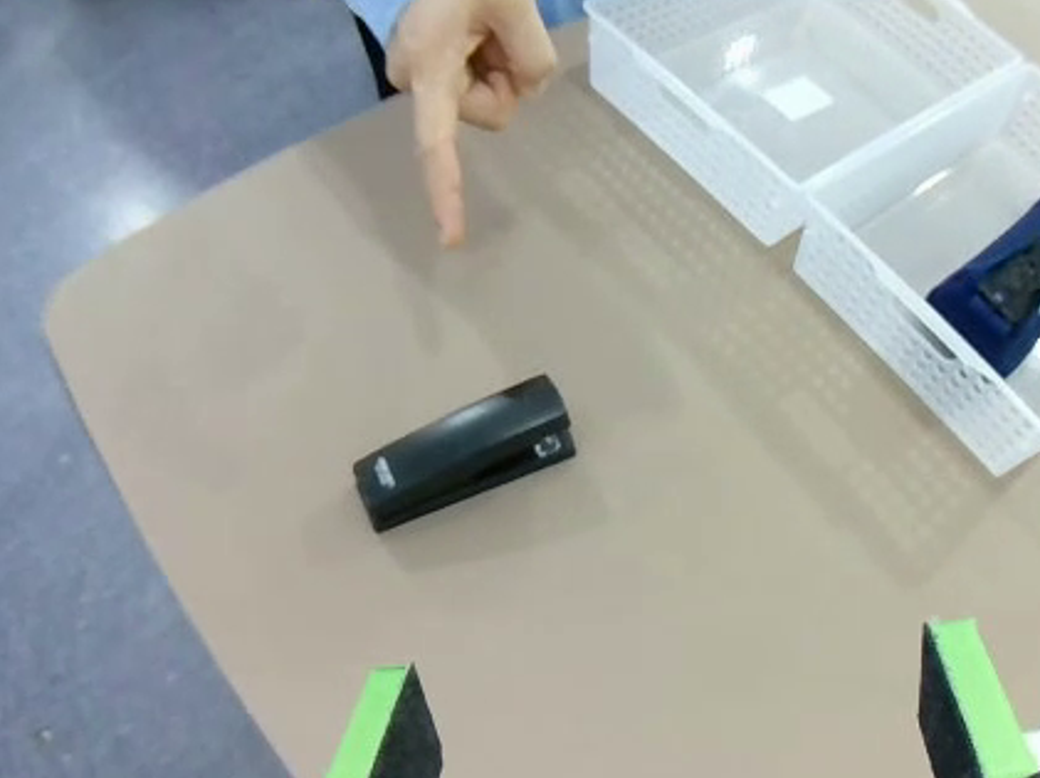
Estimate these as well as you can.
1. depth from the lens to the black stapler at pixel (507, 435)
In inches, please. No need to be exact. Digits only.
18
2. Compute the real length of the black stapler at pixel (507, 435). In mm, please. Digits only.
114
